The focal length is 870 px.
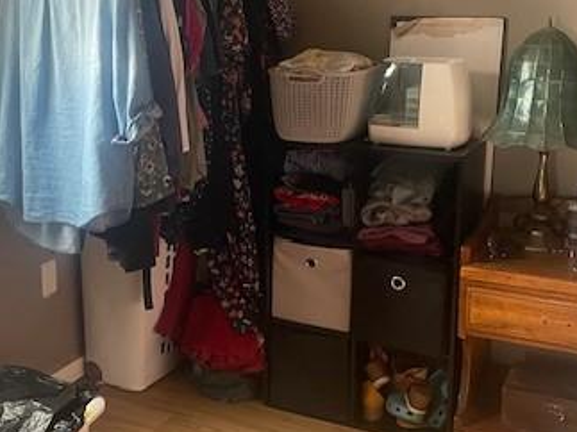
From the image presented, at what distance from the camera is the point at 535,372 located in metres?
2.67

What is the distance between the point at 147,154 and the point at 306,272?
0.73 m

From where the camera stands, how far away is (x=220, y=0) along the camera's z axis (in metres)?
2.69

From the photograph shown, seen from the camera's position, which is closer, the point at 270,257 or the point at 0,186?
the point at 0,186

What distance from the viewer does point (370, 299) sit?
269 cm

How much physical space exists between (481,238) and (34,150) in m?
1.29

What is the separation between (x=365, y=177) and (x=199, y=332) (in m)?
0.76

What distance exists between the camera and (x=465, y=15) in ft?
9.21

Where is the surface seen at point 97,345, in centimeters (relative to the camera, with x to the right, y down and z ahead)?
(-67, 45, 300)

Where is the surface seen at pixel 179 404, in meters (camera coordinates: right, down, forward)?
(-0.37, 0.63, 2.91)

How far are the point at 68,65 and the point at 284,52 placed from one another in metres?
1.01

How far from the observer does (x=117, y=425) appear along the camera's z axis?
9.06 ft

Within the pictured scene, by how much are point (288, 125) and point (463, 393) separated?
0.93 meters

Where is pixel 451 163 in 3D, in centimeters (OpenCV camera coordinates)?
(46, -15, 256)

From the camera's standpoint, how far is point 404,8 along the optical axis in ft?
9.45

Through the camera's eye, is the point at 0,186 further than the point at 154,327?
No

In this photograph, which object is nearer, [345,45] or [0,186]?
[0,186]

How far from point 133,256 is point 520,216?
1.17m

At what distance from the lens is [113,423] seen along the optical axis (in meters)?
2.77

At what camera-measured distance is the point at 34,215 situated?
2.31m

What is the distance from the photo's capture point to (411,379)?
110 inches
